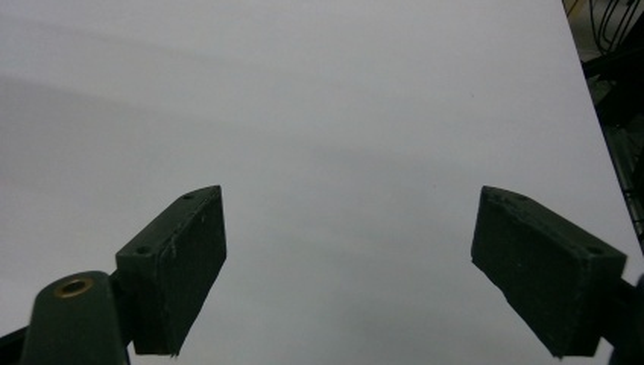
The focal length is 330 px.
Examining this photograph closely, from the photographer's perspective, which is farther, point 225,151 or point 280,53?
point 280,53

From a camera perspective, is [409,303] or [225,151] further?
[225,151]

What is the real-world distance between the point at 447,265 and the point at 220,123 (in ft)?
0.503

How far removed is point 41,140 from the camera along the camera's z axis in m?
0.195

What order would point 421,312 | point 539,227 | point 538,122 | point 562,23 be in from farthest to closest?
point 562,23 → point 538,122 → point 421,312 → point 539,227

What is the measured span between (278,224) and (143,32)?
0.705ft

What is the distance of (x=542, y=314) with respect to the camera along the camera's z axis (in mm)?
73

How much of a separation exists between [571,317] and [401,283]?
0.286 feet

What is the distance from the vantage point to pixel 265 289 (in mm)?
147

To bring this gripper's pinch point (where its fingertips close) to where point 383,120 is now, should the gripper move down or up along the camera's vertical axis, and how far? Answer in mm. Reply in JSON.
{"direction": "up", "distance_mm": 48}

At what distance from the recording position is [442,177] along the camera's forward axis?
0.614 ft

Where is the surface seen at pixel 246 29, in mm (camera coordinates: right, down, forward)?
(-61, -128, 273)

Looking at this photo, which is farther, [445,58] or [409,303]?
[445,58]

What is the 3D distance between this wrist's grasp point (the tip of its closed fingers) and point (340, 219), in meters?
0.057

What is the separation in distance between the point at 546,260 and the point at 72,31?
0.347 meters

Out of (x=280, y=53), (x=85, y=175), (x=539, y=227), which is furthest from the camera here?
(x=280, y=53)

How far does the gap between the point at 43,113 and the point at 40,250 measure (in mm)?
104

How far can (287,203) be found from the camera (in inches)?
6.85

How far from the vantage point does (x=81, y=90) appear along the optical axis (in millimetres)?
222

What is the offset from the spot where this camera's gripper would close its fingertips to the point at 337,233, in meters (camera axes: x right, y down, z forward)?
(0.000, 0.017, 0.052)

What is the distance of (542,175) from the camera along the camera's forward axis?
19.0 cm

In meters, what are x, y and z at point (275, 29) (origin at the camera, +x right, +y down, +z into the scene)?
(-0.038, -0.128, 0.275)

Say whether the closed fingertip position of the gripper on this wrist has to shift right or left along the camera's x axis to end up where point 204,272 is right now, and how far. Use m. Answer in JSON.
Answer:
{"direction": "left", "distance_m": 0.039}

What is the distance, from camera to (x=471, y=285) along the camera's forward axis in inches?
5.93

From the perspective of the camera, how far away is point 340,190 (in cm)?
17.9

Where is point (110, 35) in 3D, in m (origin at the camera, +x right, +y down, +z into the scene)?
(-0.169, -0.119, 0.263)

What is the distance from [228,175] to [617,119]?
1306 mm
